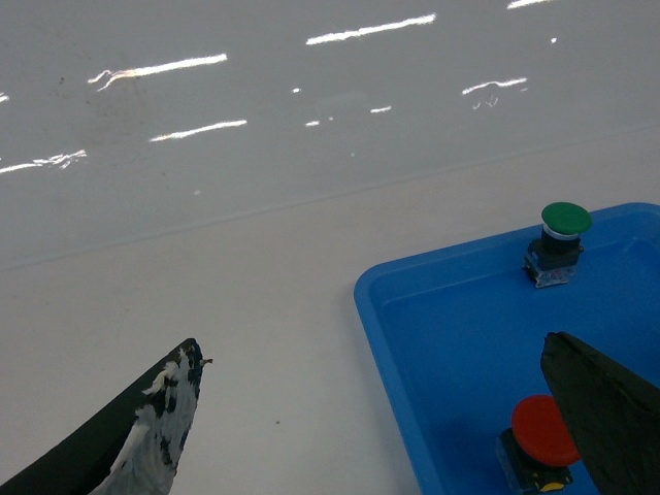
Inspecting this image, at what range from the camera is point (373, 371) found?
13.46 inches

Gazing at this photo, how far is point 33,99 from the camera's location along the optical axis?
438 mm

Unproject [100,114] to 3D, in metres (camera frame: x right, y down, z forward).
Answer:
(-0.266, -0.159, 0.456)

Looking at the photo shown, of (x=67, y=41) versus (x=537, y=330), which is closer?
(x=537, y=330)

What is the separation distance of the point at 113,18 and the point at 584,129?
1.935ft

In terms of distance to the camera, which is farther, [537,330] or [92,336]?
[92,336]

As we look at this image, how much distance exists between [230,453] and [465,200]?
0.365 meters

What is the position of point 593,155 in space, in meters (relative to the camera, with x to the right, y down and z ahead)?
(0.327, -0.134, 0.538)

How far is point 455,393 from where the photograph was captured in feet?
1.048

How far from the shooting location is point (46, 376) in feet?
1.233

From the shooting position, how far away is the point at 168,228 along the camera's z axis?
20.29 inches

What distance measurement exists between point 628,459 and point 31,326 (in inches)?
19.88

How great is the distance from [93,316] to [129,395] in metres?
0.409

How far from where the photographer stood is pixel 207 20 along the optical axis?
440 millimetres

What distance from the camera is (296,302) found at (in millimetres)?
405

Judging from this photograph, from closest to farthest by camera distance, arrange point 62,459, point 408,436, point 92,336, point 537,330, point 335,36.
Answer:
point 62,459 < point 408,436 < point 537,330 < point 92,336 < point 335,36

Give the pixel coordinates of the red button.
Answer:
(543, 429)

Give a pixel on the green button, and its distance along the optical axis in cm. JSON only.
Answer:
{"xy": [566, 220], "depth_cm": 33.7}

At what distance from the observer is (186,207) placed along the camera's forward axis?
0.512 m
